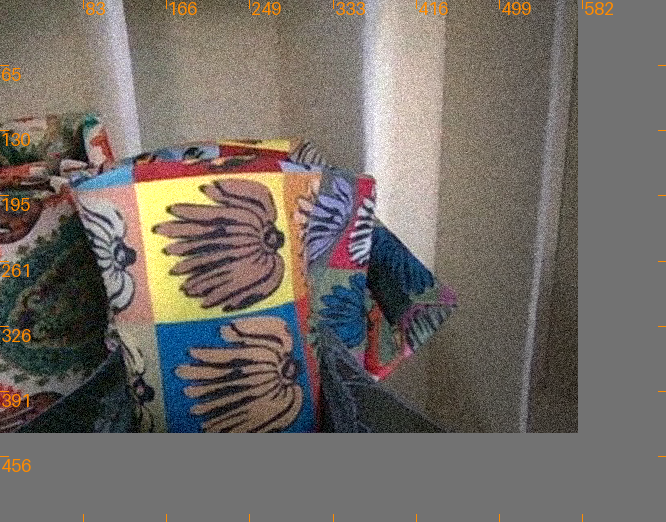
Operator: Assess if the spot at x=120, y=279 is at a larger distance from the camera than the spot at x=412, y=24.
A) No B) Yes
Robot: A
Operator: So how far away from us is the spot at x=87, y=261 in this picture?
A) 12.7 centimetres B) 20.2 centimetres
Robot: A
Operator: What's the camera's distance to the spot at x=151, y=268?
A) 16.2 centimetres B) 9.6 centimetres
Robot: B
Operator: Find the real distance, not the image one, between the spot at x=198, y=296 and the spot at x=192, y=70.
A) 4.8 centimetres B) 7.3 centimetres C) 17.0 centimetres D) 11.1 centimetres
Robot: D
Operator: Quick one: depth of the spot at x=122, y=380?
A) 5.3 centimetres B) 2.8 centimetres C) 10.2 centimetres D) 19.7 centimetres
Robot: C
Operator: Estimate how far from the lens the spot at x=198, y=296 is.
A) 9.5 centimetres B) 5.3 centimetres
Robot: A
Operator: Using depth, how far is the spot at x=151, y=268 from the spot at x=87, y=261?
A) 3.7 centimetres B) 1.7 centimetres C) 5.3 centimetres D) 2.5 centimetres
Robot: A
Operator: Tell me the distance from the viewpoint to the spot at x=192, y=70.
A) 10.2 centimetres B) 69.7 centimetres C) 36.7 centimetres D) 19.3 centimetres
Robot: D
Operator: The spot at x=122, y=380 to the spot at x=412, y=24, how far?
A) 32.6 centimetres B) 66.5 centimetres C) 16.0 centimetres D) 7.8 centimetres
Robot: C
